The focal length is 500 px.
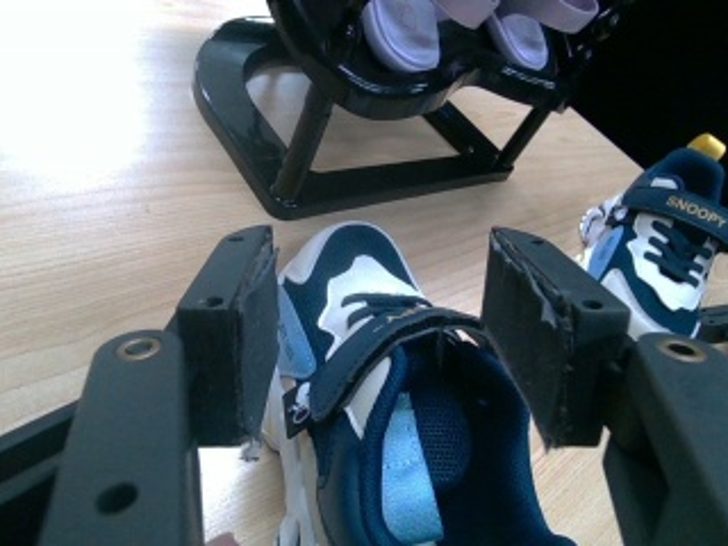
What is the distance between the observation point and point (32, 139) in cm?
28.1

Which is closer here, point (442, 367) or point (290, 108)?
point (442, 367)

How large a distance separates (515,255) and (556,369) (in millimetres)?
27

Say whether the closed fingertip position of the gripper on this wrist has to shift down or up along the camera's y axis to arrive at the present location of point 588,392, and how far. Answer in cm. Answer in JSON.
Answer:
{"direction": "down", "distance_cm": 2.5}

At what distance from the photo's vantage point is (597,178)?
570 millimetres

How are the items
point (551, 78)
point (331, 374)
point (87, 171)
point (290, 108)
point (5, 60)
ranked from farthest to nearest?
point (290, 108)
point (551, 78)
point (5, 60)
point (87, 171)
point (331, 374)

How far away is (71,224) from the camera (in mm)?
255

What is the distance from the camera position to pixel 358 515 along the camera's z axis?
141mm

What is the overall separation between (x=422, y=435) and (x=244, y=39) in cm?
37.4

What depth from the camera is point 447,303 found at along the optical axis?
1.084 ft

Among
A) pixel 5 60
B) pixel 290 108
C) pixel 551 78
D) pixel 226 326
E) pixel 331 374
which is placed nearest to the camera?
pixel 226 326

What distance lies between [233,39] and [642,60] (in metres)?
0.868

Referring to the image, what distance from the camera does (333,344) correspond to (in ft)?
0.651

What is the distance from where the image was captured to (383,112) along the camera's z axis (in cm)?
27.2

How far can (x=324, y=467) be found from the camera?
15.9cm

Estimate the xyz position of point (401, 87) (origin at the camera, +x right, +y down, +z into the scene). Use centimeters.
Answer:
(2.0, -10.1, 26.9)

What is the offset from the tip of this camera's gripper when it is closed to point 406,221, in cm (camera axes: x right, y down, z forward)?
(3.0, -3.4, 26.3)

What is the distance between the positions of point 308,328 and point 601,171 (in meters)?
0.507

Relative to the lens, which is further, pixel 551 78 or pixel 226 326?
pixel 551 78

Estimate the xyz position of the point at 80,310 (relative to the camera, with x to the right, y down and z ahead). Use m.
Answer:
(-0.133, 0.018, 0.227)

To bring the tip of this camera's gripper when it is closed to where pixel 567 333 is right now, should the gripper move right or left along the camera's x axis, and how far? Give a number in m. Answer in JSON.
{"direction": "right", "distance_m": 0.031}

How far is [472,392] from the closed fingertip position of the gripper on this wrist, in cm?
10.4

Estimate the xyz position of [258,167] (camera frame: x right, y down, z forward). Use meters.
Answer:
(-0.070, -0.070, 0.325)

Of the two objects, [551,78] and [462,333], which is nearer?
[462,333]

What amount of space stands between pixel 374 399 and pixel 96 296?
0.155 metres

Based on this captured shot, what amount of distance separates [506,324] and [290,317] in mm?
130

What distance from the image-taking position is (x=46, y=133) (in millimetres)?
288
